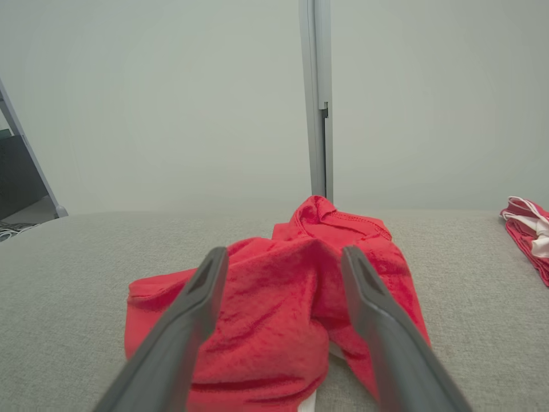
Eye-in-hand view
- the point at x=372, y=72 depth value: 61cm
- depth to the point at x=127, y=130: 85cm
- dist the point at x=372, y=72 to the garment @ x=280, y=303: 60cm
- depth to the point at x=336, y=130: 68cm
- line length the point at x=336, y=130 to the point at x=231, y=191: 34cm
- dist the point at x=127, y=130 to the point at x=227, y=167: 32cm
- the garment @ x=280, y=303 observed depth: 16cm
